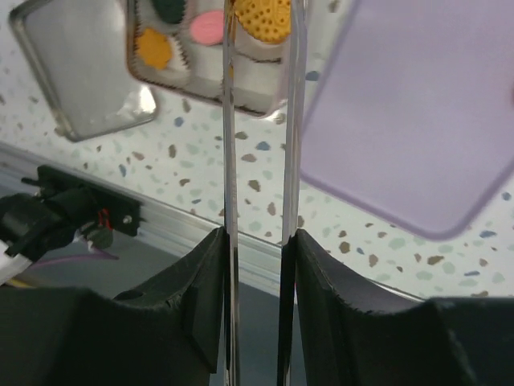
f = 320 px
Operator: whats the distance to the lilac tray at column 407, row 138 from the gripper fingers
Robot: Approx. 26.3cm
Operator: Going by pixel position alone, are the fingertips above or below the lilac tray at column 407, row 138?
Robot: Below
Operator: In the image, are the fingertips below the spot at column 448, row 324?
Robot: No
